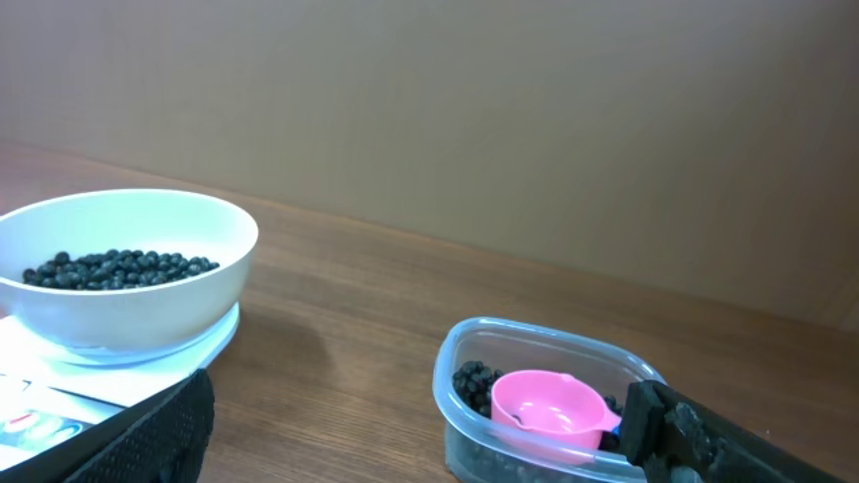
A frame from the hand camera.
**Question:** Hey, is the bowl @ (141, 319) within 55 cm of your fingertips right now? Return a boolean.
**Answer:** True

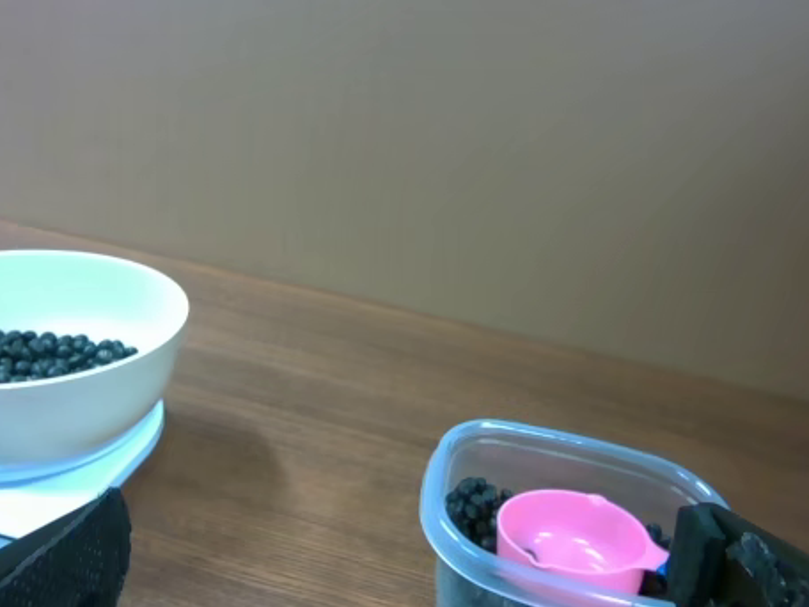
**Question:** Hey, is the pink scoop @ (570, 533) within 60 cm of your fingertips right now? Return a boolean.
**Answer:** True

